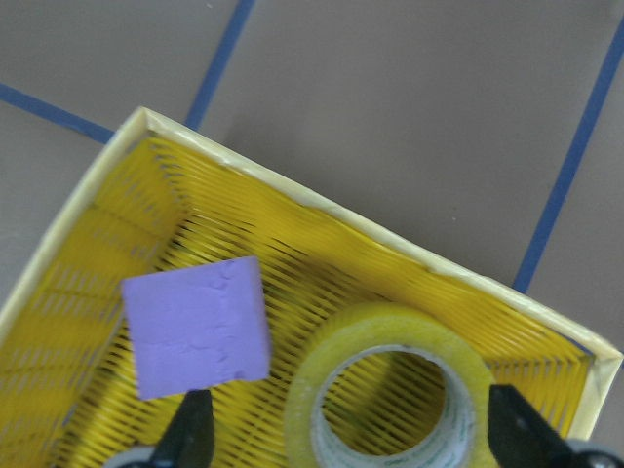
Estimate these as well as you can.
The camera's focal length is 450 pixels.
distance from camera to the spot at pixel 129,306 - 209 mm
the spot at pixel 153,39 vs the spot at pixel 565,380 closest - the spot at pixel 565,380
the spot at pixel 273,417 z-depth - 267 mm
the spot at pixel 455,448 depth (from camera) - 227 mm
the spot at pixel 273,417–the spot at pixel 565,380 distance - 161 mm
range to the spot at pixel 166,212 - 266 mm
